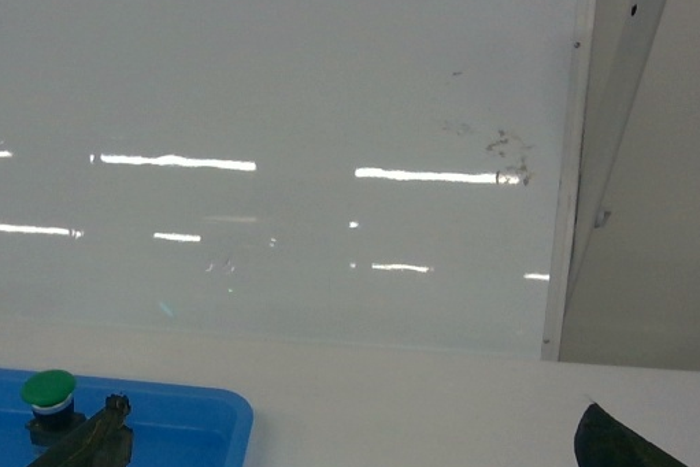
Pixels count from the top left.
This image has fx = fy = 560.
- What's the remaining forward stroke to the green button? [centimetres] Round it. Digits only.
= 24
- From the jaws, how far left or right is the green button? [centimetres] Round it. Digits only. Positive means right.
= -20
